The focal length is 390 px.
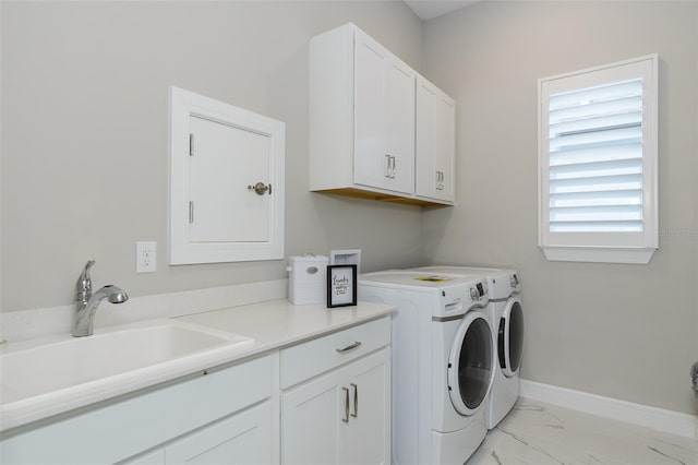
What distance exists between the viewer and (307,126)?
2.12 meters

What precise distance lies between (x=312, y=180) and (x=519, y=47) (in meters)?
1.89

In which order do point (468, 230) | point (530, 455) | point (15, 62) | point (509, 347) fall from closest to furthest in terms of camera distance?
1. point (15, 62)
2. point (530, 455)
3. point (509, 347)
4. point (468, 230)

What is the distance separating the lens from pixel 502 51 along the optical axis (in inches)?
114

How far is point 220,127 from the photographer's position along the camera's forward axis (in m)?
1.69

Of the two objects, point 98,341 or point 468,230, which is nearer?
point 98,341

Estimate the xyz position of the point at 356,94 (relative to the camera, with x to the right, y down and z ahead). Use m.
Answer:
(0.04, -0.71, 2.01)

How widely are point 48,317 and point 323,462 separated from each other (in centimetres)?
101

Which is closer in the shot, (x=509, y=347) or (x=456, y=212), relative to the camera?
(x=509, y=347)

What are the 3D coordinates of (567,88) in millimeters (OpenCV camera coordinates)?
(1441, -945, 2586)

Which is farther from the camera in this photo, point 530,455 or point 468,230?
point 468,230

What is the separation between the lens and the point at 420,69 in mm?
3277

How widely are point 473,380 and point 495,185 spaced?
4.89 feet

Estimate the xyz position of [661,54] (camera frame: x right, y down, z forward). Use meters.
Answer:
(1.85, -1.06, 2.32)

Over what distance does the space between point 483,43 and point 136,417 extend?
317 cm

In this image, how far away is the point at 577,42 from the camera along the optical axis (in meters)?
2.60

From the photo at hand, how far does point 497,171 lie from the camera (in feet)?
9.51

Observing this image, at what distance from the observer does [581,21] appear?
2580 millimetres

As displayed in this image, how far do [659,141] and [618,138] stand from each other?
0.66ft

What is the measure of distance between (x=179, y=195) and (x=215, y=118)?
1.22 ft

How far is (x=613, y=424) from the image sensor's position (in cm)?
239

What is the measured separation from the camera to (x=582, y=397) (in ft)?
8.39

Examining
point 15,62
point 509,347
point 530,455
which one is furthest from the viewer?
point 509,347
